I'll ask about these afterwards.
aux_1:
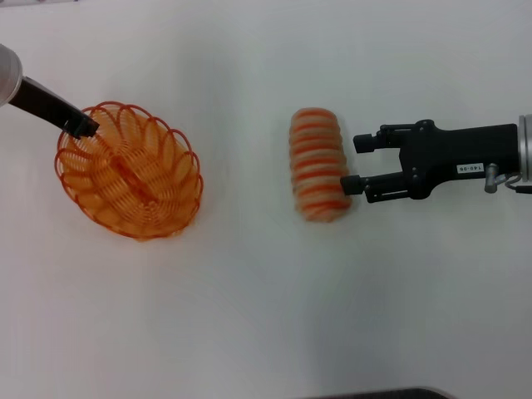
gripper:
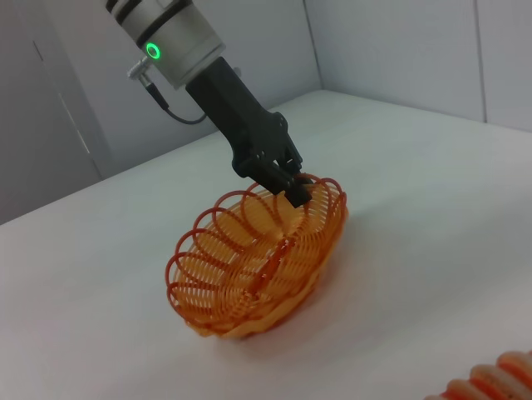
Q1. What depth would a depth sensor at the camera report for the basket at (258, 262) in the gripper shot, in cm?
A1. ~43.8 cm

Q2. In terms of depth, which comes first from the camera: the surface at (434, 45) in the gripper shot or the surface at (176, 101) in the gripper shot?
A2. The surface at (434, 45) in the gripper shot

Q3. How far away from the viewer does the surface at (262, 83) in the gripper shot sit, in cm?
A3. ~87.8 cm

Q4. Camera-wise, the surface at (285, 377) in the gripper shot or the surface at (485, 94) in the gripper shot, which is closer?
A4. The surface at (285, 377) in the gripper shot

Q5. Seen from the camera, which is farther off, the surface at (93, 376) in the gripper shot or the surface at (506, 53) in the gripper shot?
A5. The surface at (506, 53) in the gripper shot

